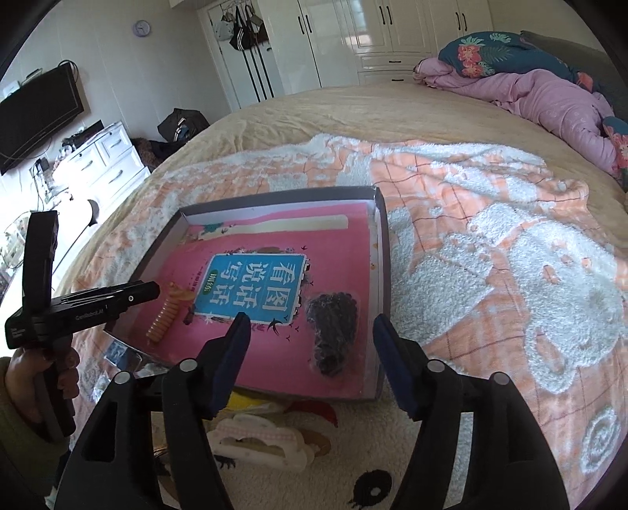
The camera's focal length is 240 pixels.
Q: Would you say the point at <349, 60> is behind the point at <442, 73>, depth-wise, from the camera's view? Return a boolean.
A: True
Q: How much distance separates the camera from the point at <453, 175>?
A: Around 29 cm
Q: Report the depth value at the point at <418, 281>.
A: Around 21 cm
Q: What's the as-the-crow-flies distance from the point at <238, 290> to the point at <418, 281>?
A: Around 18 cm
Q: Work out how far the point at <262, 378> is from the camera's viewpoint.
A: Around 18 cm
